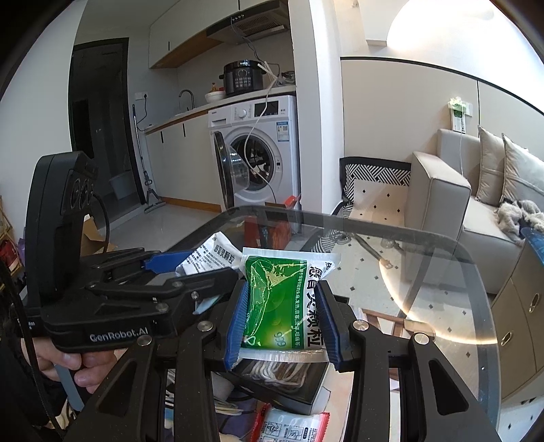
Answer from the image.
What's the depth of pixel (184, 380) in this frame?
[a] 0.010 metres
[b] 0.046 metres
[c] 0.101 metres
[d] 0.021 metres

[b]

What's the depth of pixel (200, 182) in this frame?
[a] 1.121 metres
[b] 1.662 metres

[b]

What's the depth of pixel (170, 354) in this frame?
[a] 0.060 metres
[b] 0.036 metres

[a]

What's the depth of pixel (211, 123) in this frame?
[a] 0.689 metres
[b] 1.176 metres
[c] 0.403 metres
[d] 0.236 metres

[b]

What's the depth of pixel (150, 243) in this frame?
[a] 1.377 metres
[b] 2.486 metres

[a]

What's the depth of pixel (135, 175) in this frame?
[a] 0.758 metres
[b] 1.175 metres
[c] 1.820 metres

[c]

